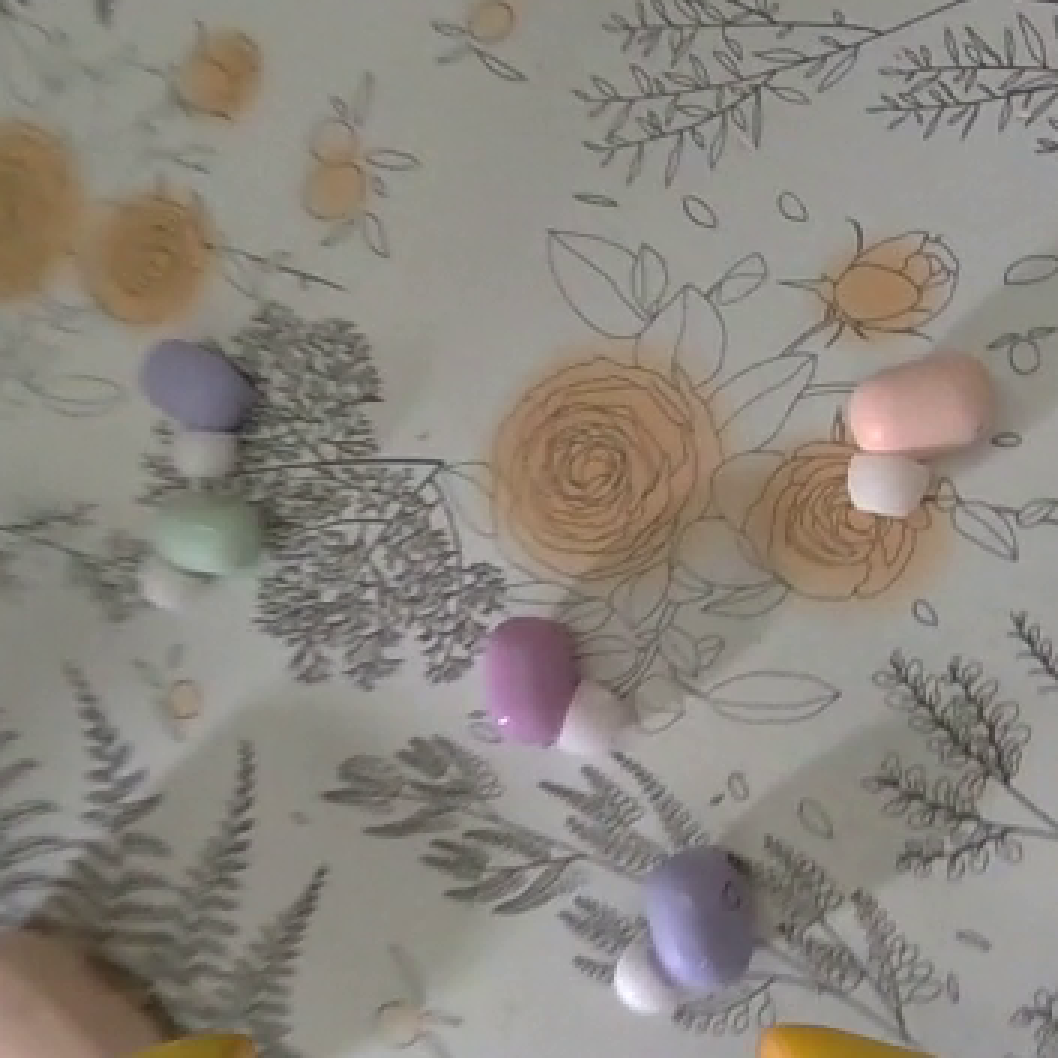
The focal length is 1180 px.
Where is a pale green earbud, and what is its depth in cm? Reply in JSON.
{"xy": [211, 540], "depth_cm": 21.4}
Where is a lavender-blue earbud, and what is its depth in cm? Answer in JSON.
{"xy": [696, 918], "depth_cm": 17.8}
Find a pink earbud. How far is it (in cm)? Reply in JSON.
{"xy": [912, 409], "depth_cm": 17.5}
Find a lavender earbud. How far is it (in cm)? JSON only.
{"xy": [193, 382], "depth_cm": 21.8}
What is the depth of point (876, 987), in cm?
18.3
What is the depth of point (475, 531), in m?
0.210
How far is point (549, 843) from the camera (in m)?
0.201
